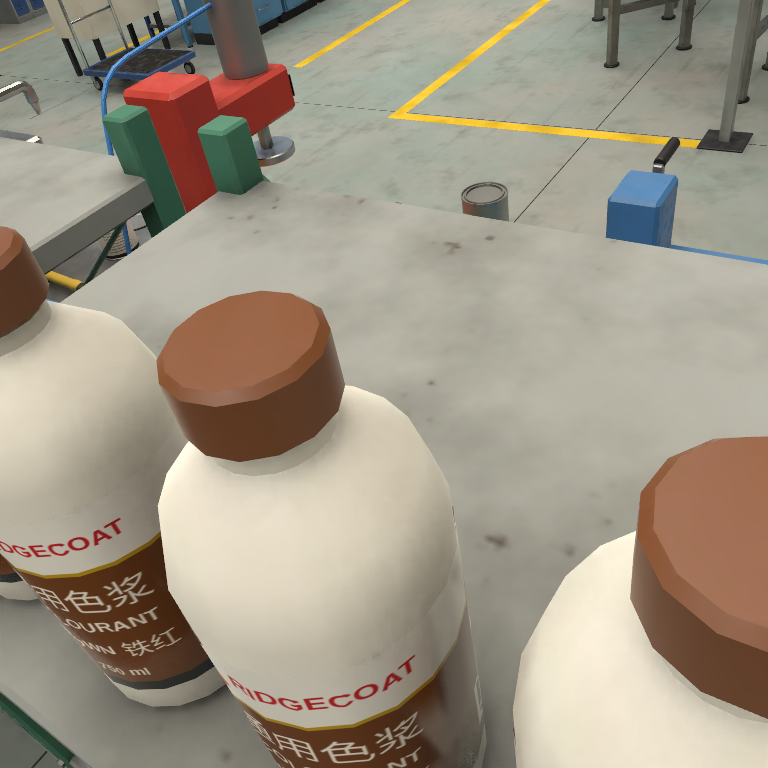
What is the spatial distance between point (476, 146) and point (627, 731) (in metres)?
3.895

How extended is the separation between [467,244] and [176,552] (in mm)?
420

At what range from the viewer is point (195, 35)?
19.733ft

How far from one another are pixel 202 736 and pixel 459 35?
18.235 ft

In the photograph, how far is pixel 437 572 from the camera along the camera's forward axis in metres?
0.177

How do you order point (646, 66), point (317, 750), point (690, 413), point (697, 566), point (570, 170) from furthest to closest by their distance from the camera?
point (646, 66), point (570, 170), point (690, 413), point (317, 750), point (697, 566)

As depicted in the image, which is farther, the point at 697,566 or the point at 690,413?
the point at 690,413

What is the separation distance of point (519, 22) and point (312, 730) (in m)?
5.725

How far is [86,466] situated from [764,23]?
13.935 ft

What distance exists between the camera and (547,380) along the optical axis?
422mm

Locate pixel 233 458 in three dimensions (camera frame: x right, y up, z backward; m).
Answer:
(-0.031, -0.015, -0.151)

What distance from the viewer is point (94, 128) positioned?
491.2cm

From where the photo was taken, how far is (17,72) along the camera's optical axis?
6319 millimetres

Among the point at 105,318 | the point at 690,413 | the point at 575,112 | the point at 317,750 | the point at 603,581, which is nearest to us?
the point at 603,581

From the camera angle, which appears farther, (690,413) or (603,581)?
(690,413)

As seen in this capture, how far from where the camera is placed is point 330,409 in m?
0.155

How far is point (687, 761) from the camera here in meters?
0.109

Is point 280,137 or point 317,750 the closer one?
point 317,750

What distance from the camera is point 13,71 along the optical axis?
6366 millimetres

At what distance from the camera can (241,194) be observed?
2.206 ft

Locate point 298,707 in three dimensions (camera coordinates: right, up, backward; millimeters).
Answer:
(-21, -81, -181)

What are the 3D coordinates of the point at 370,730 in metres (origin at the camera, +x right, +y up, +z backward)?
(-0.004, -0.093, -0.193)

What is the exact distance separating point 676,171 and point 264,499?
11.502ft
